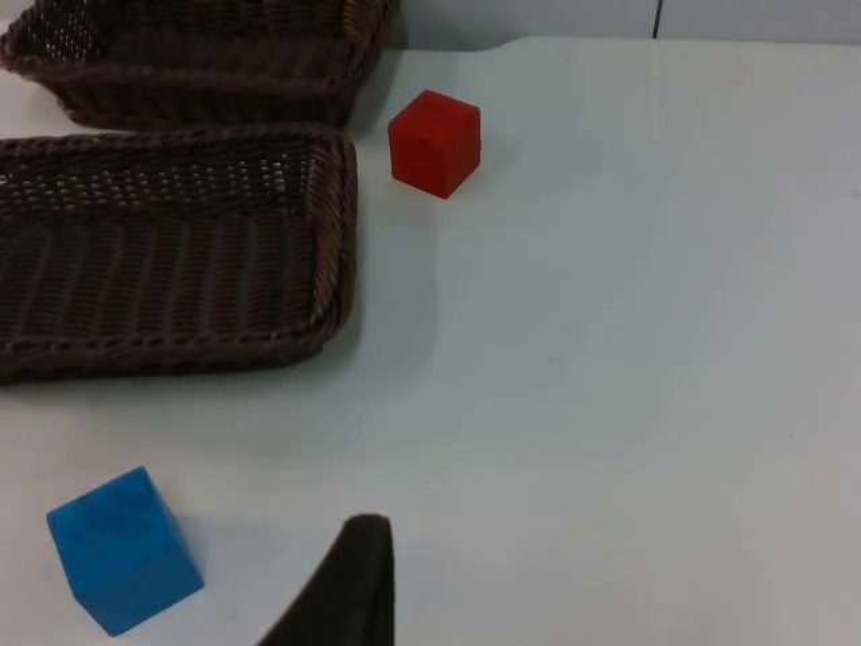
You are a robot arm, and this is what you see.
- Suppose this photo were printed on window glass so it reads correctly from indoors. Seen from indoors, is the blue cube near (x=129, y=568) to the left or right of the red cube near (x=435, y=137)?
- Left
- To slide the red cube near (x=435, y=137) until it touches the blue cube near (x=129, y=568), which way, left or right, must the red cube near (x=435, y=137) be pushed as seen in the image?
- Left
